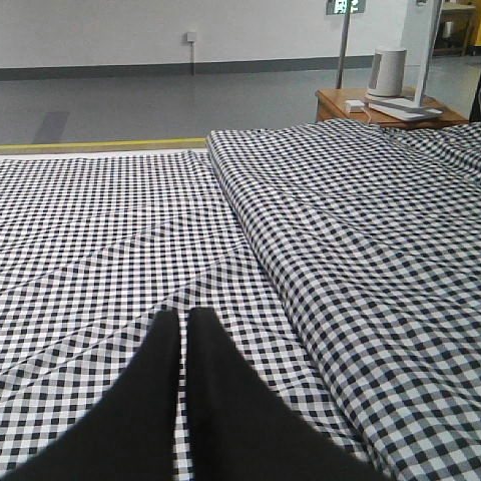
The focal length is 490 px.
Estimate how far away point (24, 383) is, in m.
0.689
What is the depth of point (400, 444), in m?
0.519
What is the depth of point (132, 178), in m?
1.330
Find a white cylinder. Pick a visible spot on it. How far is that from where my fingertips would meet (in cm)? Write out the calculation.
Where the fingertips would meet: at (185, 342), depth ≈ 12.0 cm
White cylinder: at (388, 69), depth ≈ 190.2 cm
Ahead = object depth - fingertip depth = 190.2 - 12.0 = 178.2 cm
Right of the fingertips ≈ 77.6 cm
Down from the fingertips ≈ -59.7 cm
Straight-line distance = sqrt(ahead^2 + right^2 + down^2) = sqrt(178.2^2 + 77.6^2 + (-59.7)^2) = 203.3 cm
